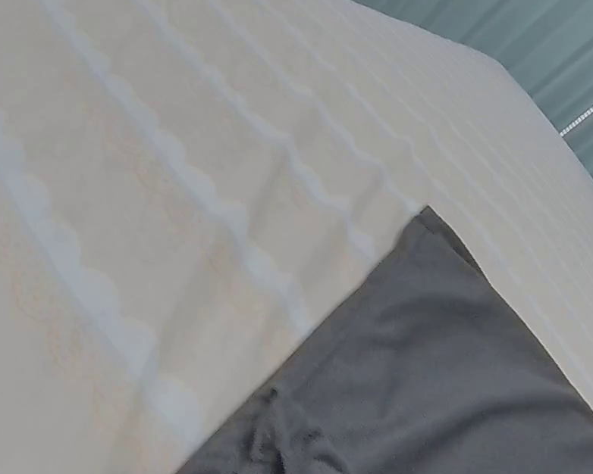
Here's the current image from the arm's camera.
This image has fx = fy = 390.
| which farther pixel (520, 388) or pixel (98, 463) | pixel (520, 388) |
| measured distance pixel (577, 55) to pixel (156, 426) | 172.6 cm |
| pixel (156, 426) distance from viewpoint | 13.8 cm |
| Distance (pixel (312, 63), pixel (98, 463)) | 37.3 cm |
| estimated 3D distance, pixel (520, 388) to pixel (376, 25) | 58.6 cm |
